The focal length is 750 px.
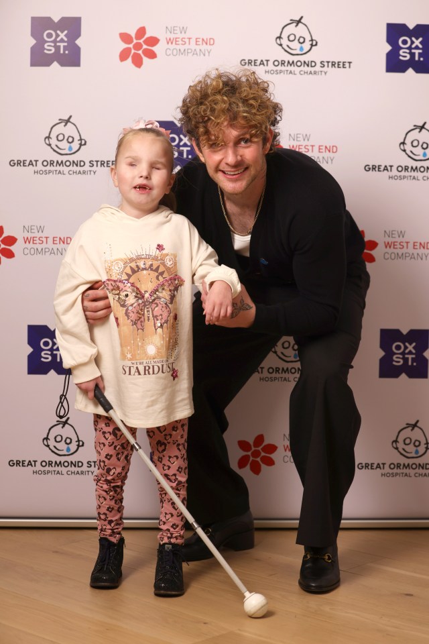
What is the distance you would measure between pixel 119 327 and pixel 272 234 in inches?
20.7

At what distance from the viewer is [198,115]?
6.61 ft

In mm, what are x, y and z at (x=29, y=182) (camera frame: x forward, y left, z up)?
(2596, 640, 482)

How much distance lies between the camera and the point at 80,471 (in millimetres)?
2650

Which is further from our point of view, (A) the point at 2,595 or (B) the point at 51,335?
(B) the point at 51,335

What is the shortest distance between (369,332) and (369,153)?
621mm

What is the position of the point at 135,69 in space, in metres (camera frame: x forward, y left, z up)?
(2.56, 0.27, 0.86)

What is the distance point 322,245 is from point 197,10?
1036 millimetres

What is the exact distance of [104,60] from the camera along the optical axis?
2.56 metres

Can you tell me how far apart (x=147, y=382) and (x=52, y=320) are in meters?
0.83

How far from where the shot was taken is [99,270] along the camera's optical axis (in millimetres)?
1953

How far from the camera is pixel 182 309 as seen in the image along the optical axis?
1.99m

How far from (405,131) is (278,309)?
0.97 metres

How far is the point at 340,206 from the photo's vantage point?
210 centimetres

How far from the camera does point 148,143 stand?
1.94 metres

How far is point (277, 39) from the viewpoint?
256 centimetres

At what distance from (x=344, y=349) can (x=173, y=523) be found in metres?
0.67

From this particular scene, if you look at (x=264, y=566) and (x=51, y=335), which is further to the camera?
(x=51, y=335)

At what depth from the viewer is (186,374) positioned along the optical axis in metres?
1.99

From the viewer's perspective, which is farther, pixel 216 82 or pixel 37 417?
pixel 37 417

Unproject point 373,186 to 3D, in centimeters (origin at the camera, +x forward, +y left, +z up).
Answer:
(262, -55, 47)
